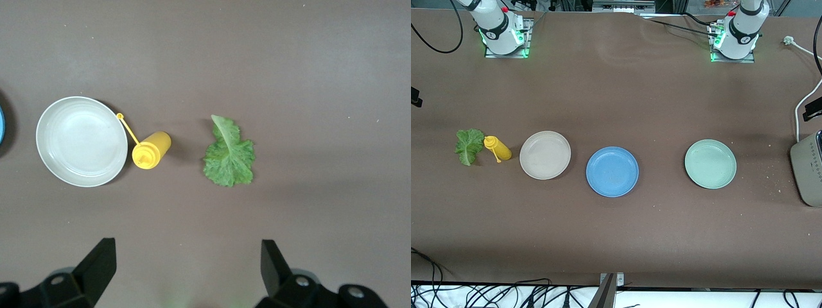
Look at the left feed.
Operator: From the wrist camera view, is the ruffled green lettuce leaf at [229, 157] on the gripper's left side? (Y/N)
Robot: N
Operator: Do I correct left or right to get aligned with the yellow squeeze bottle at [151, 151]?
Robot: left
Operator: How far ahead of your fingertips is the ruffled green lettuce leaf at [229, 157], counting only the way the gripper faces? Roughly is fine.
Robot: about 0.38 m
